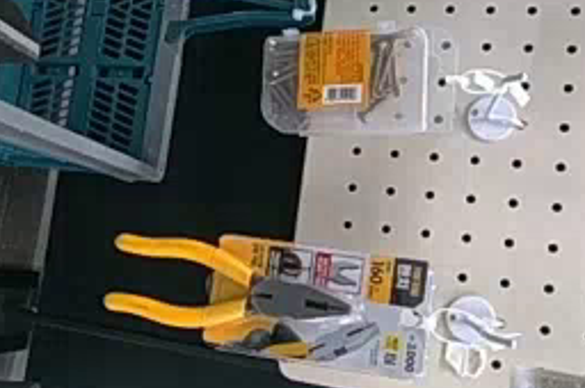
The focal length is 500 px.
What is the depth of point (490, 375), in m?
0.330
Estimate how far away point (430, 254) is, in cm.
34.9
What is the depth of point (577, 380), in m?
0.249
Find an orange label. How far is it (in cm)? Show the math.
Position in the image: (337, 53)
Edges: (333, 33), (333, 106)
Apparent size = 106 - 33 = 73 px
Actual size ~ 5.3 cm
Depth = focal length * actual size / apparent size = 500 * 5.3 / 73 = 36.3 cm
